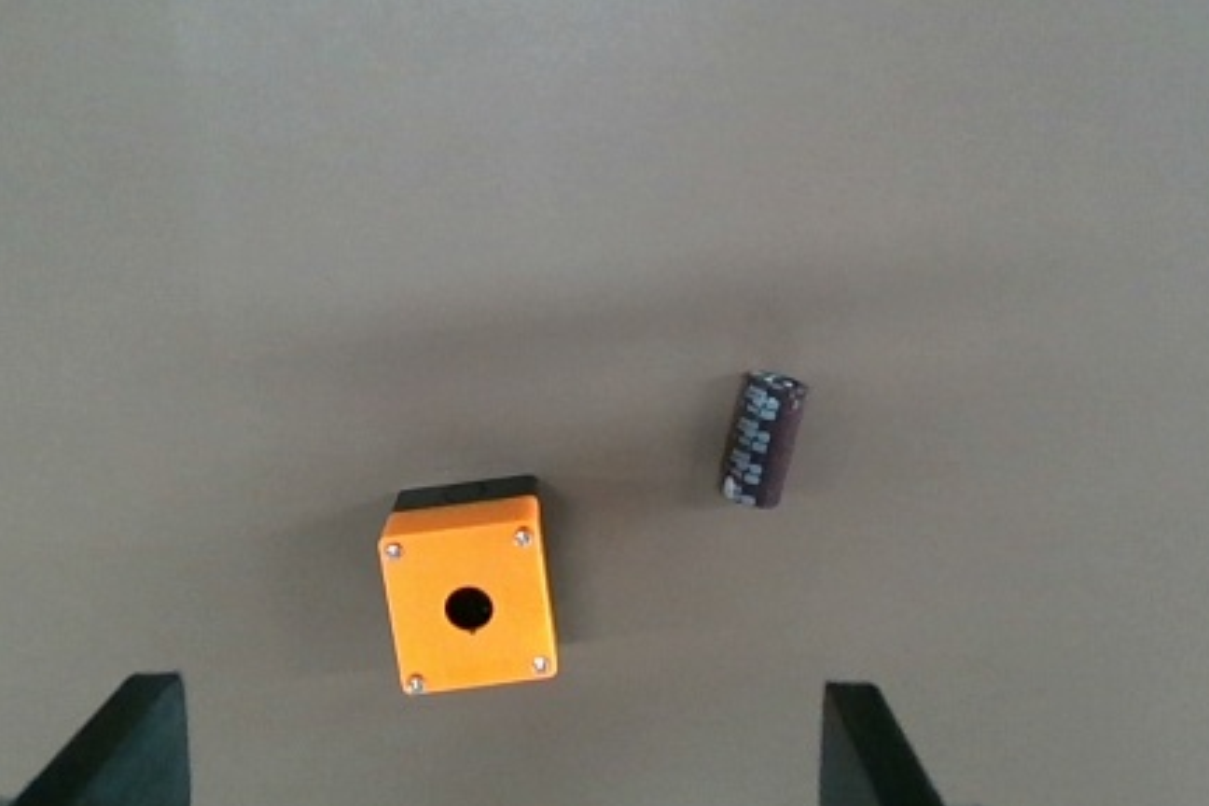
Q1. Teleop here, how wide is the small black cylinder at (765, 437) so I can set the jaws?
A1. about 3.2 cm

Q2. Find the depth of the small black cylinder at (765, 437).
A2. about 51.9 cm

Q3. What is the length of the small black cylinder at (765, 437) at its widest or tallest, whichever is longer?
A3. about 6.7 cm

